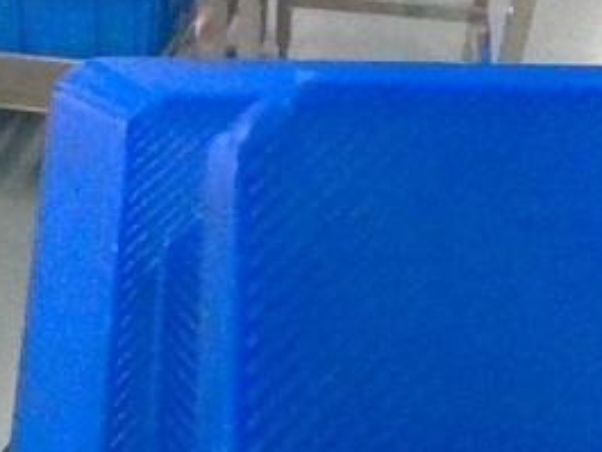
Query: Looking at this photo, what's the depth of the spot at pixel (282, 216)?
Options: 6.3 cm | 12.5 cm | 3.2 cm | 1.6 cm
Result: 6.3 cm
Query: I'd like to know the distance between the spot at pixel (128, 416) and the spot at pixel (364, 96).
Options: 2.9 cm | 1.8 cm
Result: 2.9 cm
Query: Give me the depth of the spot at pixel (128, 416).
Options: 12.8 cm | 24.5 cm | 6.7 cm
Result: 6.7 cm
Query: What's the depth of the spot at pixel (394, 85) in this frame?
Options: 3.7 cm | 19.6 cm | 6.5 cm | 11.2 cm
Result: 6.5 cm
